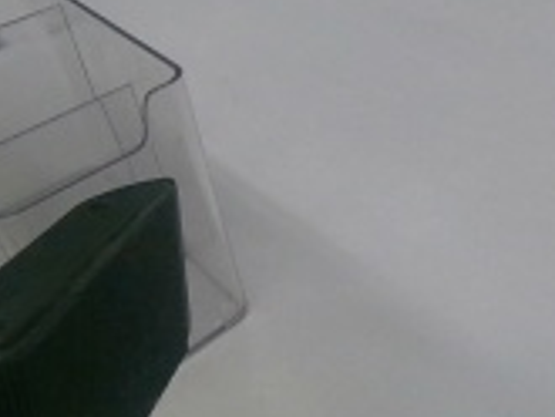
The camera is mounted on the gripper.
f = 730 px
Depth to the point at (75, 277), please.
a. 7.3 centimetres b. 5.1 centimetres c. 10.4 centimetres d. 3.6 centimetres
a
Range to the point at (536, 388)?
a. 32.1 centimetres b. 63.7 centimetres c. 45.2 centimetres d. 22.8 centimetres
d
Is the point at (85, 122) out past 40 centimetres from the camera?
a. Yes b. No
b
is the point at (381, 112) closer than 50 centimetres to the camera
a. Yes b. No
a
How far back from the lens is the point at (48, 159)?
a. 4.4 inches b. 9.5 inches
b
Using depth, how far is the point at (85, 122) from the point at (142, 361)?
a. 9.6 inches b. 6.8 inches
b
